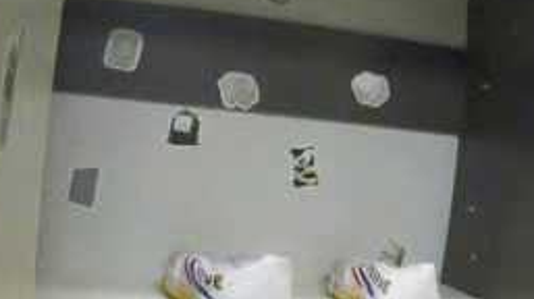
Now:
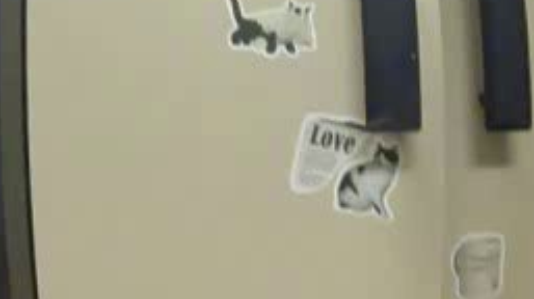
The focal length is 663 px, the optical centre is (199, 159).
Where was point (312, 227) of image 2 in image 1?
out of view
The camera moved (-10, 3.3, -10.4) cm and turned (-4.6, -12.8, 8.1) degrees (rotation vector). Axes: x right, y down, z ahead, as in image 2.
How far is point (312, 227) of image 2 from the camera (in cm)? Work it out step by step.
In image 1: out of view, so can't triangulate
Depth by eye ≈ 35.6 cm
